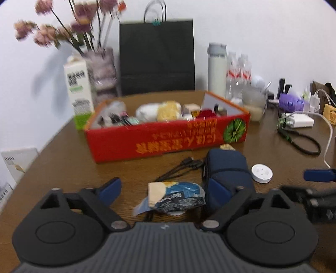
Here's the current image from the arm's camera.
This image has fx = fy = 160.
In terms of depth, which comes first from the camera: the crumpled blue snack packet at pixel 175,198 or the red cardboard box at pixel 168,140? That's the crumpled blue snack packet.
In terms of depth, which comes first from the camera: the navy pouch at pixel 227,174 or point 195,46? That's the navy pouch at pixel 227,174.
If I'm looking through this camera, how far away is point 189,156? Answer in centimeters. 27.8 centimeters from the camera.
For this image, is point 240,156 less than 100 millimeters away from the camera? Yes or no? no
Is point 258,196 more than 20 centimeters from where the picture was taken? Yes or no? no
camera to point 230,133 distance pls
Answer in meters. 0.302 meters, roughly.
